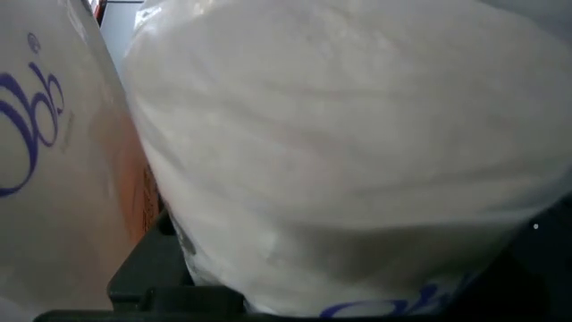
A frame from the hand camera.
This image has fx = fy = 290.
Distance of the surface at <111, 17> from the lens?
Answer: ~0.417 m
